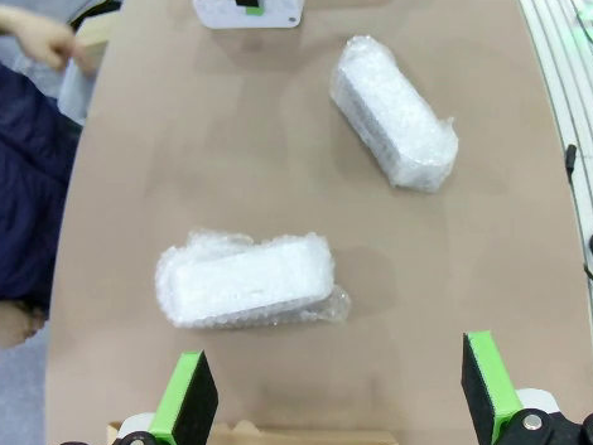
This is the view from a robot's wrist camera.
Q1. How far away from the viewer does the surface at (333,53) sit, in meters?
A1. Roughly 0.55 m.

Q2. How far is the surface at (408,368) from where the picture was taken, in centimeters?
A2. Its depth is about 42 cm.

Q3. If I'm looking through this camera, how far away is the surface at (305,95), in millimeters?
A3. Approximately 533 mm.

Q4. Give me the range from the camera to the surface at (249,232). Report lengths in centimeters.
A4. It's roughly 48 cm from the lens.

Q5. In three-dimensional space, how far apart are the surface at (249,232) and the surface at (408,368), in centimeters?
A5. Around 21 cm, point to point.

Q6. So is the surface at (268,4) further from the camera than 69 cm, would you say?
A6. No.

